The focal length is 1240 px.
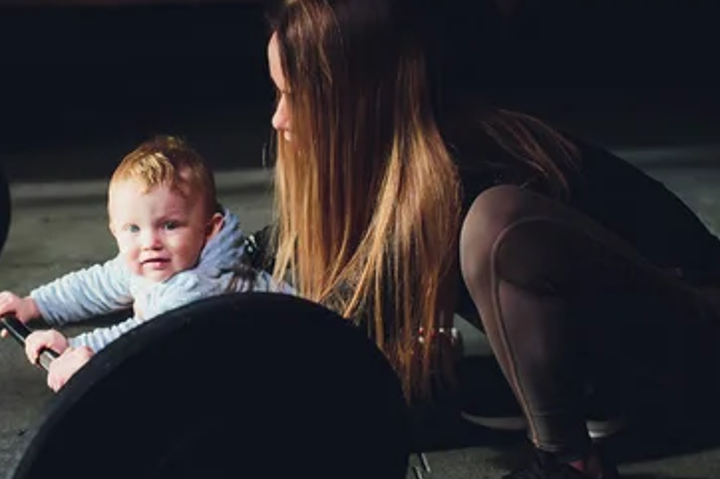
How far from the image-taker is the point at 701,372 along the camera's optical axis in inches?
56.1

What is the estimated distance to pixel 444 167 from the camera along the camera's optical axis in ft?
4.16

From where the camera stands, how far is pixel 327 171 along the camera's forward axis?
4.20 ft

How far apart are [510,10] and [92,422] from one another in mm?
4992

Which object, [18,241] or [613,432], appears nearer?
[613,432]

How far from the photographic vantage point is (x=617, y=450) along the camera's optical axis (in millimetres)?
1583

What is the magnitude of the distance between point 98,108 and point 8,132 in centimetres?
67

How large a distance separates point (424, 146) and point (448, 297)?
6.8 inches

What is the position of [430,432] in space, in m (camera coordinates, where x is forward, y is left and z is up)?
(1.62, -0.09, -0.25)

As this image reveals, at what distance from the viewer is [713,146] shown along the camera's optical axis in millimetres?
3834

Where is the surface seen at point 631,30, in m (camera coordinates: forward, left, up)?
(5.53, -1.18, 0.91)

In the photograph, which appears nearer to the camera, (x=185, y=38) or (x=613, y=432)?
(x=613, y=432)

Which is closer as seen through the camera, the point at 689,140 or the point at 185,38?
the point at 689,140

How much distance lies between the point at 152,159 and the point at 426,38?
35cm

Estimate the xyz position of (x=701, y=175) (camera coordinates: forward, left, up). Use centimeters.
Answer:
(339, -91, 17)

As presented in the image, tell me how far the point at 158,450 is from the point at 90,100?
4243 millimetres

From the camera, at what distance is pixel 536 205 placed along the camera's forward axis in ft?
4.18

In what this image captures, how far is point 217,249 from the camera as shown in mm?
1432

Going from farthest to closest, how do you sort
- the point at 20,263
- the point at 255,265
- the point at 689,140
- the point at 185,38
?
the point at 185,38 → the point at 689,140 → the point at 20,263 → the point at 255,265

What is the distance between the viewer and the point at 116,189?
4.57 feet

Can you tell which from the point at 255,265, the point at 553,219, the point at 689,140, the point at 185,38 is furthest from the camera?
the point at 185,38

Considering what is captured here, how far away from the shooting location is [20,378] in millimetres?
1850

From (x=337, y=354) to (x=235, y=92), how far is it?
439 centimetres
